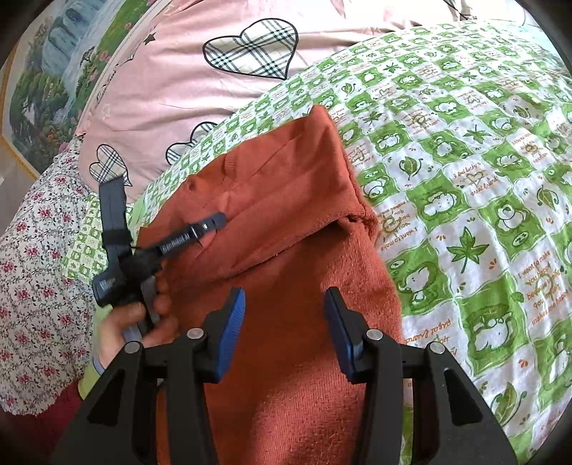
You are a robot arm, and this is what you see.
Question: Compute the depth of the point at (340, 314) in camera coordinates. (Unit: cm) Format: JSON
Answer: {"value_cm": 9.1}

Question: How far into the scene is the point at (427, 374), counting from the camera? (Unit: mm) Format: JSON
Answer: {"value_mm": 56}

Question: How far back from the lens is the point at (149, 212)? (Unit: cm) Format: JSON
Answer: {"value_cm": 54.0}

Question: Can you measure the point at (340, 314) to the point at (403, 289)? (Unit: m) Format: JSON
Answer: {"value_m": 0.055}

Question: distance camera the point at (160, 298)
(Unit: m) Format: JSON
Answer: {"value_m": 0.200}

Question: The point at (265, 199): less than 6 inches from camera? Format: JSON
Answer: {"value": false}

